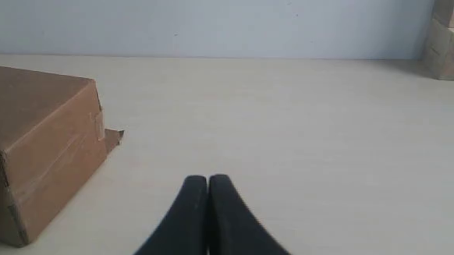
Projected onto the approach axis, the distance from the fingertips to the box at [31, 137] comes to 19.9 cm.
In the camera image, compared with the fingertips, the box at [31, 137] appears higher.
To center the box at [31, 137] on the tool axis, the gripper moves 14.6 cm to the left and 7.4 cm down.
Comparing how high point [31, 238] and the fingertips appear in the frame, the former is lower.
